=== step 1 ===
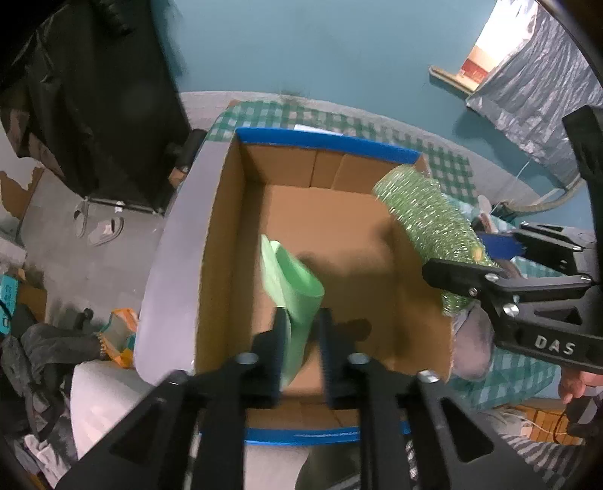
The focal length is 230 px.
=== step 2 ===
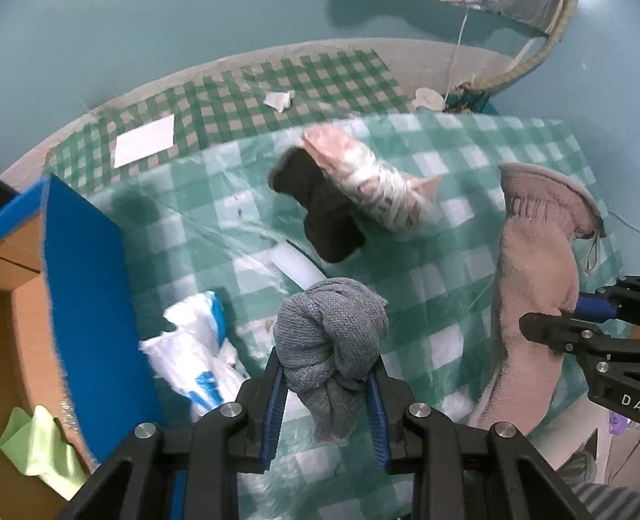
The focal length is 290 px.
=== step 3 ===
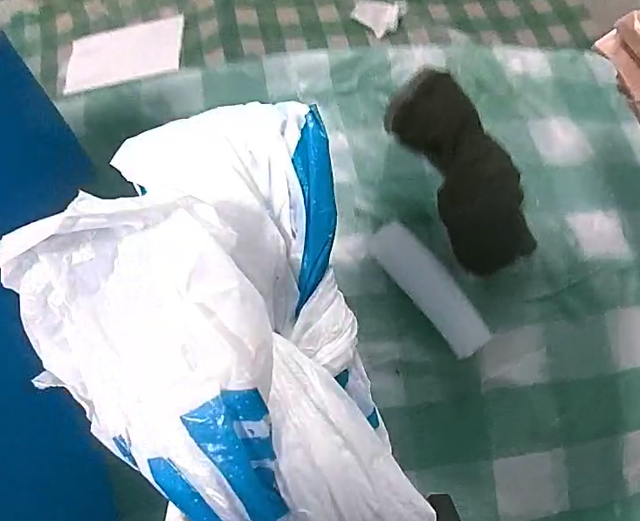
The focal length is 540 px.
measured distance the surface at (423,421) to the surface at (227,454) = 160 millimeters
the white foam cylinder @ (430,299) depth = 231 millimeters
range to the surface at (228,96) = 286 millimeters
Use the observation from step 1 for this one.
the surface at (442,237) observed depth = 135 millimeters
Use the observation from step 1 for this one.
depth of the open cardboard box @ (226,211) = 240 millimeters
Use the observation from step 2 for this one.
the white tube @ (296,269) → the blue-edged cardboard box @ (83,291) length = 162 millimeters
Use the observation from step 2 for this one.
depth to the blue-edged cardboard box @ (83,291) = 144 millimeters
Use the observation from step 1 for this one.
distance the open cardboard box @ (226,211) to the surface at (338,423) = 251 millimeters
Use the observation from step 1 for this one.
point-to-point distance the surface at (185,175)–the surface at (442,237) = 1139 millimeters
